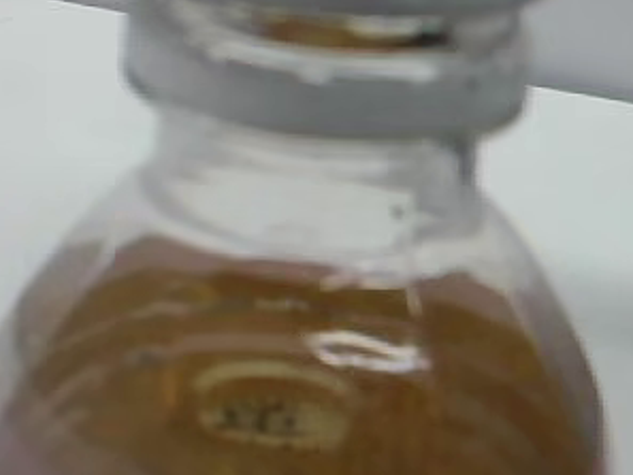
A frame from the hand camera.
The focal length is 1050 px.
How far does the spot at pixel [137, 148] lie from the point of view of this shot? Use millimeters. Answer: About 501 millimeters
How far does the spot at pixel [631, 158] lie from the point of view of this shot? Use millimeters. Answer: About 548 millimeters
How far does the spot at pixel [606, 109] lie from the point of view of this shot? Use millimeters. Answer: About 608 millimeters
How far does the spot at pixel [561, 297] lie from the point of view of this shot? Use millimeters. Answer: About 418 millimeters
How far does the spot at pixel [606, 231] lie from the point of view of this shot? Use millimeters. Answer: About 472 millimeters
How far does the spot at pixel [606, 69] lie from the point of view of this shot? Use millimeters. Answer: About 624 millimeters
